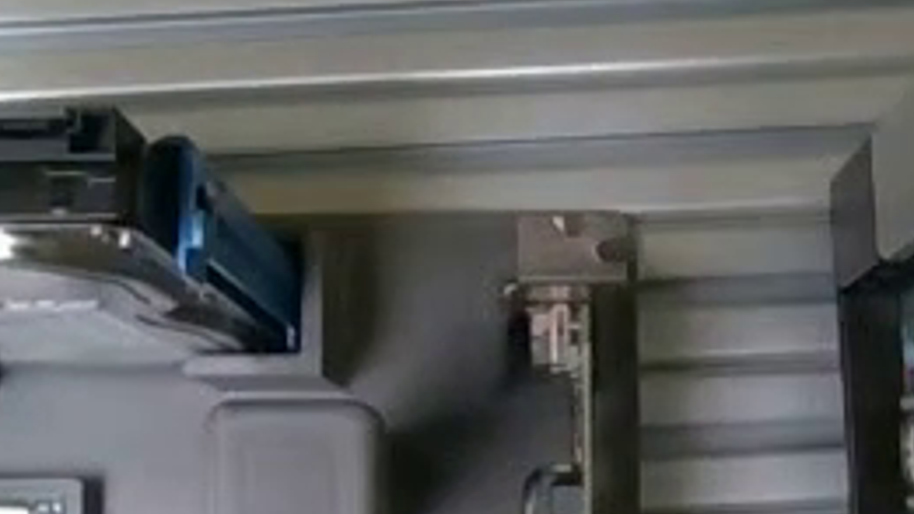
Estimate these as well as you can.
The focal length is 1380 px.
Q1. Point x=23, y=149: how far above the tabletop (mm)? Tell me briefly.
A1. Its height is 158 millimeters.

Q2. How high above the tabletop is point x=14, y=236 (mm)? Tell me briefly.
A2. It's 155 millimeters up.

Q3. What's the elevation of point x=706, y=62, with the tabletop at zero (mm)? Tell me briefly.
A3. It's 0 millimeters up.

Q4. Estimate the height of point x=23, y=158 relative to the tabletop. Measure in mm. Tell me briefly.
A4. It's 158 millimeters up.

